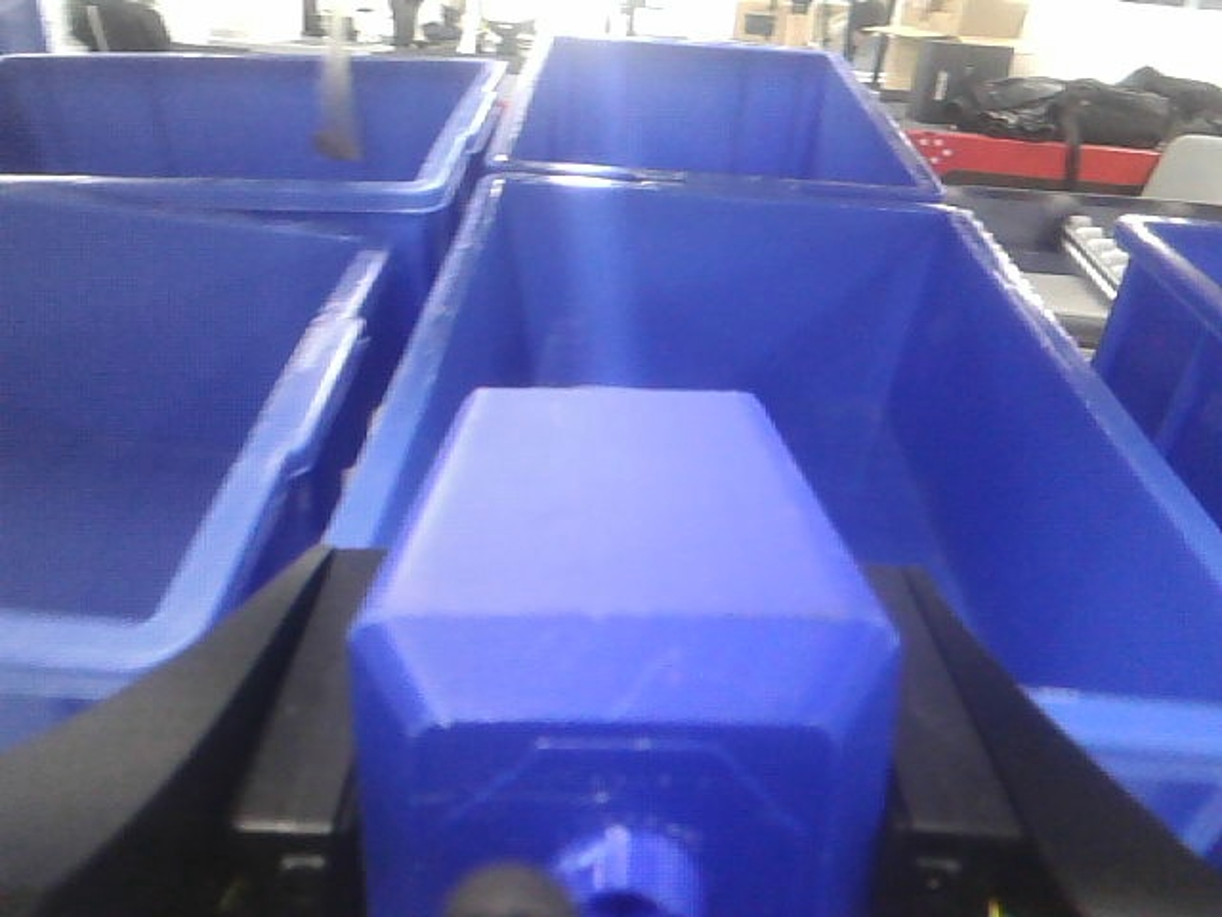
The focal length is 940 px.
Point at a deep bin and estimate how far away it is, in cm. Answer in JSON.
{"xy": [613, 109], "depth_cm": 110.9}
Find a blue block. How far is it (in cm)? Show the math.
Pixel: (625, 658)
Endpoints: (352, 652), (896, 652)
Apparent size = 896 - 352 = 544 px
Actual size ≈ 4.3 cm
Depth = focal length * actual size / apparent size = 940 * 4.3 / 544 = 7.4 cm
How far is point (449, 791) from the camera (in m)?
0.069
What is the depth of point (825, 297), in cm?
70.9
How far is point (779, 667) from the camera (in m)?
0.072
